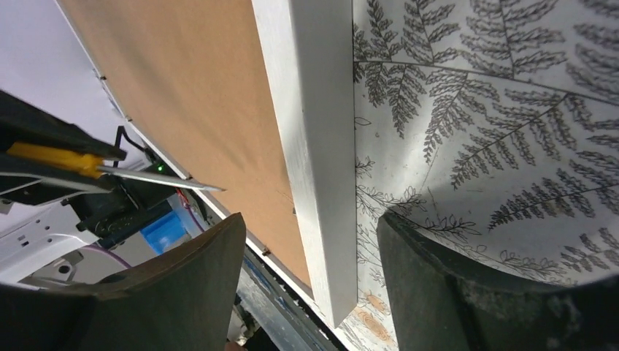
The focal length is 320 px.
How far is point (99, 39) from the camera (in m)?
0.337
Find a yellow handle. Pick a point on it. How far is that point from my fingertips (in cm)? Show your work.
Where the fingertips would meet: at (310, 218), depth ≈ 14.9 cm
Yellow handle: at (67, 160), depth ≈ 19.8 cm
Ahead = object depth - fingertip depth = 19.8 - 14.9 = 4.9 cm
Right of the fingertips ≈ -15.4 cm
Down from the fingertips ≈ -3.0 cm
Distance = sqrt(ahead^2 + right^2 + down^2) = sqrt(4.9^2 + (-15.4)^2 + (-3.0)^2) = 16.4 cm
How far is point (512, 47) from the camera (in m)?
0.073
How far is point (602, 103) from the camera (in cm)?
6.7
